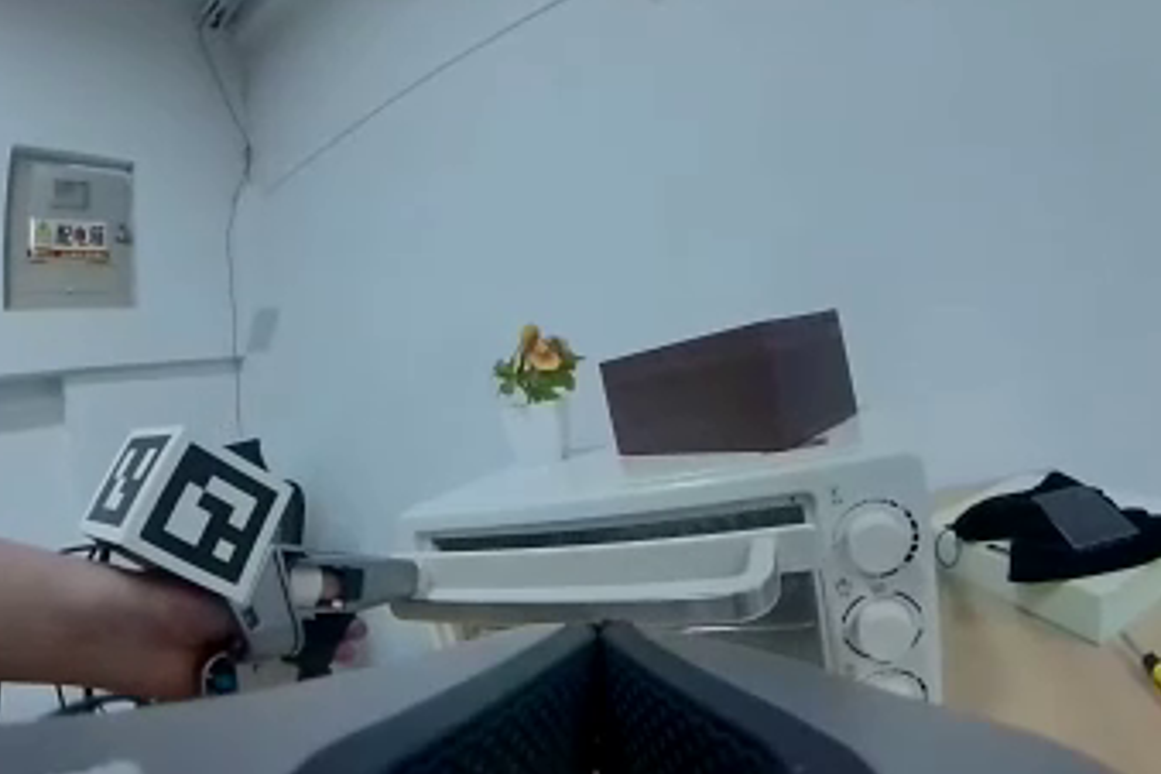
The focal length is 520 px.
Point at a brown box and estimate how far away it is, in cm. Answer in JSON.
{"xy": [748, 392], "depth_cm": 38.5}
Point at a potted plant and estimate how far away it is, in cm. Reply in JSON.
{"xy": [532, 378], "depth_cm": 56.5}
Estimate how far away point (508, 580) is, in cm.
34.1
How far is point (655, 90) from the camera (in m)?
1.139
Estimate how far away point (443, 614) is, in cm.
32.7
